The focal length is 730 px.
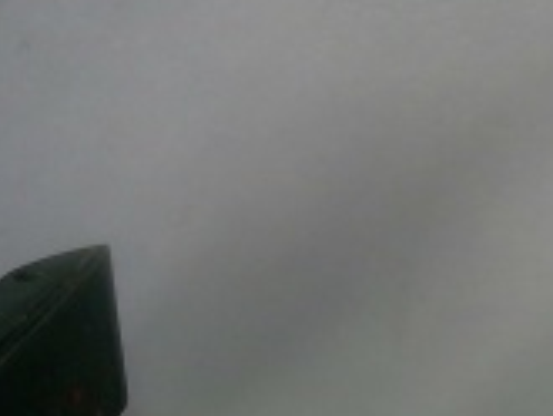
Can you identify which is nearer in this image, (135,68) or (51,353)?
(51,353)

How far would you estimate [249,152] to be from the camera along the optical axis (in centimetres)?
17.0

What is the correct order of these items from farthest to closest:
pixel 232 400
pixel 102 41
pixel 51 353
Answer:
pixel 232 400 → pixel 102 41 → pixel 51 353

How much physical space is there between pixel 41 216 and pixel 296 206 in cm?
5.7

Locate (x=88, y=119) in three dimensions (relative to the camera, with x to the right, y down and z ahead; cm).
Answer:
(-4.0, -1.9, 16.6)

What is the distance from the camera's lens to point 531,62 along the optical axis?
0.166m

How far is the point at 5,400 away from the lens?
71 millimetres

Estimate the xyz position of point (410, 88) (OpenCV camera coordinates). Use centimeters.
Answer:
(3.1, -2.7, 16.7)

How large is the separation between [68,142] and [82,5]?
1.16 inches

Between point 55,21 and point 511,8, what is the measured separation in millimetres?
100

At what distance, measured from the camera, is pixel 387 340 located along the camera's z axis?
183 mm

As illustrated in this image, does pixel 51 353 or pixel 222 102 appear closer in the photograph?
pixel 51 353

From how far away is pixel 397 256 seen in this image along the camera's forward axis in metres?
0.177

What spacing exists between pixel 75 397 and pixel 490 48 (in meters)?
0.122

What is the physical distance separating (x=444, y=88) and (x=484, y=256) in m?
0.043

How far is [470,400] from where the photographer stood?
188 mm

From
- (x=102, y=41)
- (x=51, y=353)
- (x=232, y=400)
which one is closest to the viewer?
(x=51, y=353)

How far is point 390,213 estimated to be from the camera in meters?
0.174

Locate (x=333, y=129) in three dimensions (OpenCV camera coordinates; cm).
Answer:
(1.4, -1.8, 16.9)

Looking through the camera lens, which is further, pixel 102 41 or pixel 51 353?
pixel 102 41

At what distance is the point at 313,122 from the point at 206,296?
4.9 cm

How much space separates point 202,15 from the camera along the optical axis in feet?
0.529

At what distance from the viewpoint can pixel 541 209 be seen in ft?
0.574
